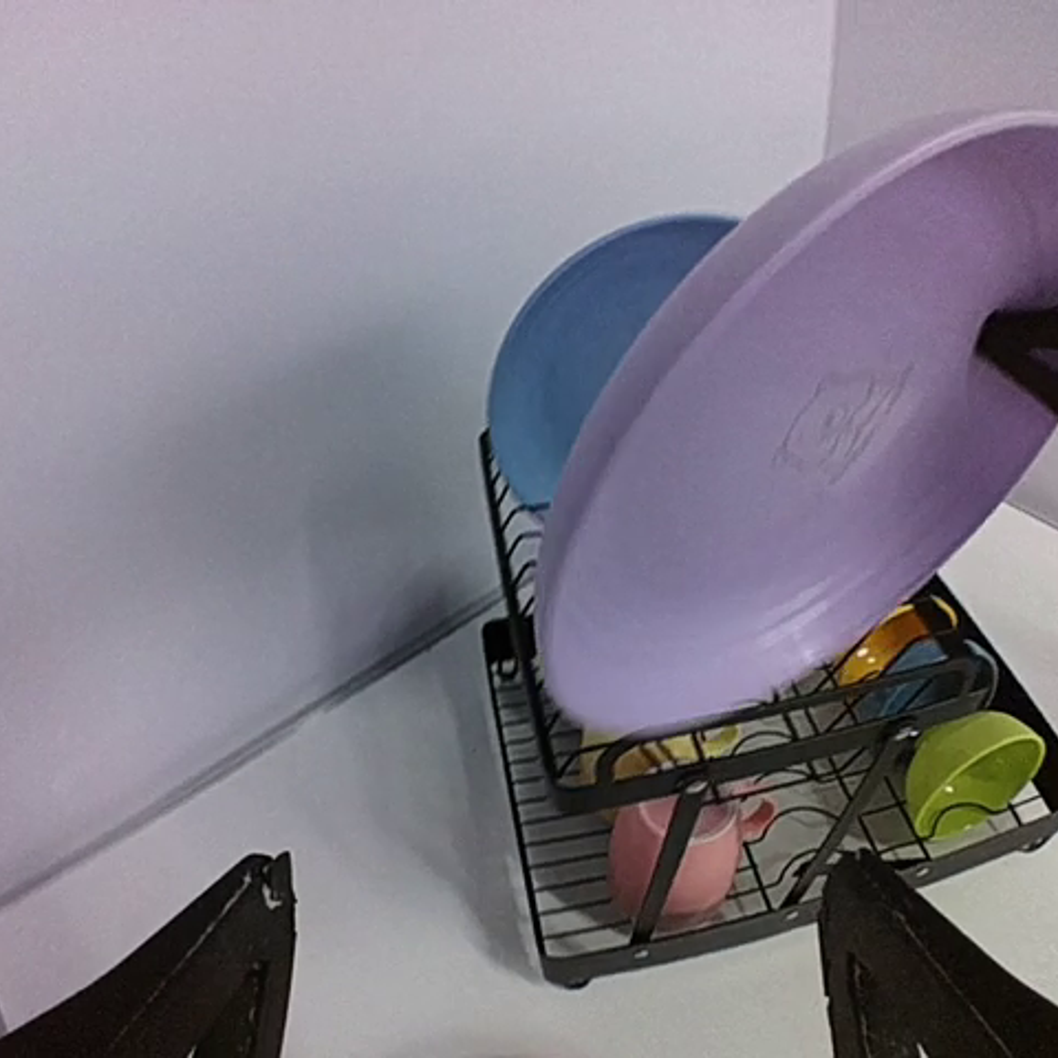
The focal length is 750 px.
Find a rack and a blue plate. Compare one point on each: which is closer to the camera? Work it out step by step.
Rack: at (816, 750), depth: about 28.7 cm
Blue plate: at (571, 331), depth: about 35.3 cm
Depths: 28.7 < 35.3
Closer: rack
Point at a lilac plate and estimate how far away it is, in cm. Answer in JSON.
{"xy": [803, 435], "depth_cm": 19.0}
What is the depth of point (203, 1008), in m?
0.07
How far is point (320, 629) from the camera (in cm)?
58.9
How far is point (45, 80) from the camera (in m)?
0.27
